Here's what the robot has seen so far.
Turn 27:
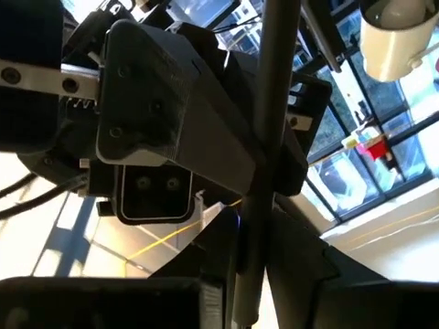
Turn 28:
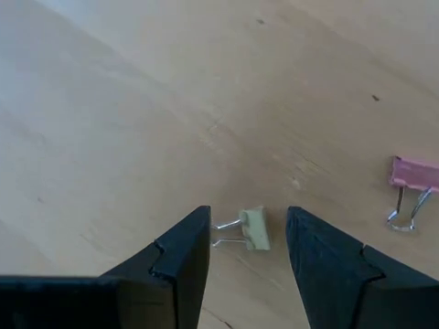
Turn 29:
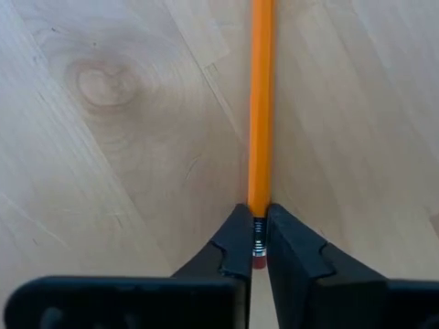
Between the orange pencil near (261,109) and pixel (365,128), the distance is 0.1 ft.
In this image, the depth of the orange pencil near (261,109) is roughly 0.3 ft.
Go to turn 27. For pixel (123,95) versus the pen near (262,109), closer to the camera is the pen near (262,109).
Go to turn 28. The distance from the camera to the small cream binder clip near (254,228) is 0.4 ft.
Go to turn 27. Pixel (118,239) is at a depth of 10.4 ft.
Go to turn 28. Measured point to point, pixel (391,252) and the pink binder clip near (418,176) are 0.1 ft apart.
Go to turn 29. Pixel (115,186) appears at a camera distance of 0.3 ft.
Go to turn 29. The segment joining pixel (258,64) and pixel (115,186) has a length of 0.2 ft.
